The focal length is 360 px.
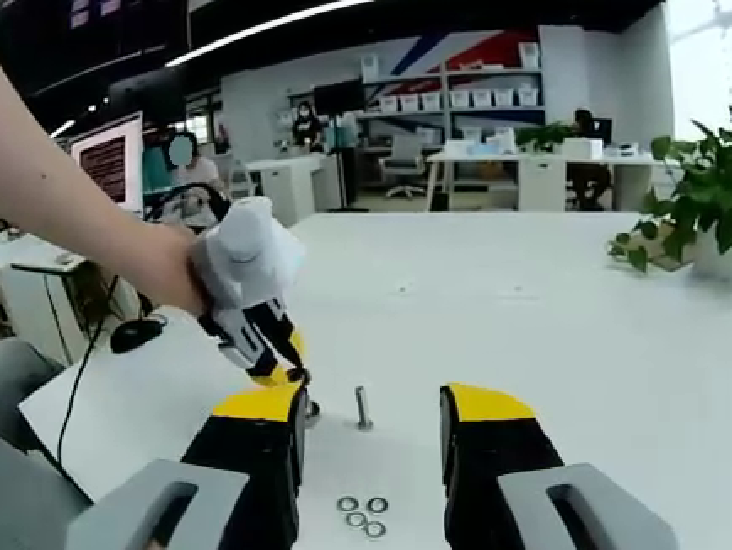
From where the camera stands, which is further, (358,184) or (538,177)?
(358,184)

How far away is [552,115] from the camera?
460.7 centimetres

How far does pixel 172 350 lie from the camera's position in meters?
0.541

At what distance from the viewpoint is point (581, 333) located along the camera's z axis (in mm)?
472

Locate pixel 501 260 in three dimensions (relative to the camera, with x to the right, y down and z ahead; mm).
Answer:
(309, -27, 772)

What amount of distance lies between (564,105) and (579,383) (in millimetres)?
5677

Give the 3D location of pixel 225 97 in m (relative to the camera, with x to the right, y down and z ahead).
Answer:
(-2.650, -3.245, 5.656)

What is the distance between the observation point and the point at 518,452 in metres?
0.073

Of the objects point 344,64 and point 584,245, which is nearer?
point 584,245

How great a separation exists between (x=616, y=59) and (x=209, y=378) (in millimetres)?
6444

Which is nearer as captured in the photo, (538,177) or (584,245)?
(584,245)

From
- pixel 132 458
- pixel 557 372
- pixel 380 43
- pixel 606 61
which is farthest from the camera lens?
pixel 380 43

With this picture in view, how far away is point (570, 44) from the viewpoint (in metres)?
4.092

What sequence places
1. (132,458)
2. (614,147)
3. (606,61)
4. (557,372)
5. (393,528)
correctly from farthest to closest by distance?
(606,61)
(614,147)
(557,372)
(132,458)
(393,528)

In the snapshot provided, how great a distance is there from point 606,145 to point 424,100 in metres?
3.230

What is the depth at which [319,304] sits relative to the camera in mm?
670

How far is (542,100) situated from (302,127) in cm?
381.5

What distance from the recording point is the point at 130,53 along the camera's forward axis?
524mm

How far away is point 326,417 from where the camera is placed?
0.398 metres

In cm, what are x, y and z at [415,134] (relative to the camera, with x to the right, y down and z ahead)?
(83.4, -231.4, 552.8)

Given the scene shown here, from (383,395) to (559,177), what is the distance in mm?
2986

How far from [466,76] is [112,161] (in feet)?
18.441

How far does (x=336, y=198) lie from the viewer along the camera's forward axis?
4.387m
